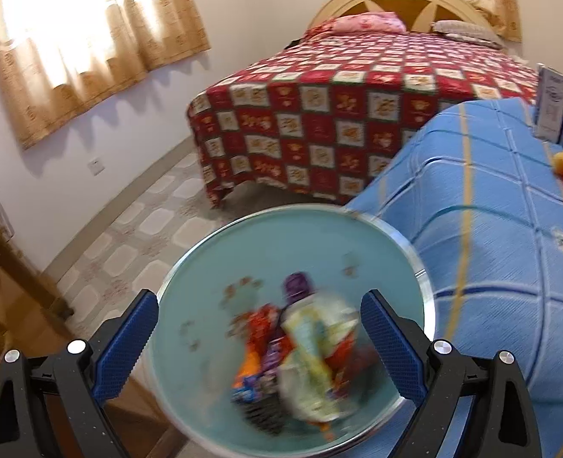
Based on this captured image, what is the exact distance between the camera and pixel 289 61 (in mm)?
914

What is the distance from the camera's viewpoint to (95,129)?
1.16 meters

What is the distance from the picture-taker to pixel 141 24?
105.1cm

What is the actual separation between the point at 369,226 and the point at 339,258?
64 millimetres

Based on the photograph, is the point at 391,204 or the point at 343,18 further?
the point at 343,18

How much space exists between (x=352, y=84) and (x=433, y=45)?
1016 mm

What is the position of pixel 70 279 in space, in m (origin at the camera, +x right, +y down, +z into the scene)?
(-1.151, 0.293, 1.094)

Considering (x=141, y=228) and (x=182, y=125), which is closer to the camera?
(x=141, y=228)

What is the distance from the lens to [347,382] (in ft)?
0.79

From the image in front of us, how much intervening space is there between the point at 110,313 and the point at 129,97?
1.26m

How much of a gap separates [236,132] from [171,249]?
23.78 inches

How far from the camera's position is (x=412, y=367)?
67 millimetres

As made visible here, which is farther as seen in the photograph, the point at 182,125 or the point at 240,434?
the point at 182,125

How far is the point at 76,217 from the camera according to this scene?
1178 millimetres

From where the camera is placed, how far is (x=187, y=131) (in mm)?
1796

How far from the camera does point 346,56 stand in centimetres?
85.6

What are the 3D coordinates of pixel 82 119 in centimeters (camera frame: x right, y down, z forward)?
(-108.9, -60.6, 105.8)

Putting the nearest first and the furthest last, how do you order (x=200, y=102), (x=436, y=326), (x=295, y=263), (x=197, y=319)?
(x=436, y=326) < (x=197, y=319) < (x=295, y=263) < (x=200, y=102)

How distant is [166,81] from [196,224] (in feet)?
3.65

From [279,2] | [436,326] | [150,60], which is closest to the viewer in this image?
[436,326]

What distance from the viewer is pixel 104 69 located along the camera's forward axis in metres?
0.99

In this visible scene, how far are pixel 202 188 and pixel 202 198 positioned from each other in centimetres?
9.6

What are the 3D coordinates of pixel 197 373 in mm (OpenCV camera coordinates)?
(-78, 140, 217)
